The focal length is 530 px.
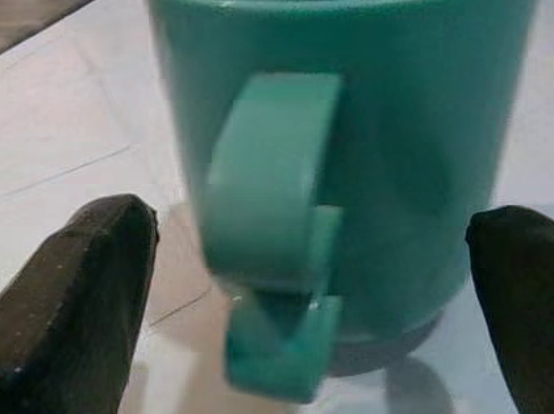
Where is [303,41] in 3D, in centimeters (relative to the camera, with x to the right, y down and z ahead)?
(0.4, -2.5, 8.1)

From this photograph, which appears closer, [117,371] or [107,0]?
[117,371]

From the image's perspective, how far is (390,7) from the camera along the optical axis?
0.08 metres

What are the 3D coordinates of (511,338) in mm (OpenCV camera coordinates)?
(39, 22, 88)

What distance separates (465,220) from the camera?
0.372 feet

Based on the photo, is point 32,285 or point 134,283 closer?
point 32,285

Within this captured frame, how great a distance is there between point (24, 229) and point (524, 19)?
18.0cm

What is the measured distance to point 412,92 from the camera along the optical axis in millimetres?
86

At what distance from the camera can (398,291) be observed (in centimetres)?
11.6

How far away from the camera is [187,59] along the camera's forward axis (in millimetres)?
94

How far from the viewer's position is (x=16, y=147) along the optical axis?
0.837 feet

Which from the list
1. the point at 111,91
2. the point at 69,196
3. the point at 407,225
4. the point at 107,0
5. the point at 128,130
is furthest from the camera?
the point at 107,0

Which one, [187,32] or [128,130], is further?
[128,130]

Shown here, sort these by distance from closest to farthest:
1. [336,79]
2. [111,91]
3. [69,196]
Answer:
1. [336,79]
2. [69,196]
3. [111,91]

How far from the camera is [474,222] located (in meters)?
0.10

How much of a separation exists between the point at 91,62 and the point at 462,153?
298 millimetres

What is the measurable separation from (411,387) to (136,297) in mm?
78

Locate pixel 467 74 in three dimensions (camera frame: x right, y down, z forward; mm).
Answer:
(32, -22, 90)

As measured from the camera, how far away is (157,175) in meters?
0.22

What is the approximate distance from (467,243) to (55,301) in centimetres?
8.1

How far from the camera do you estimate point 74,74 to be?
0.33 m

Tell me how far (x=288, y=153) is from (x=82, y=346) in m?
0.04

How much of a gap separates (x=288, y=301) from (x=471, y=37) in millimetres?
52
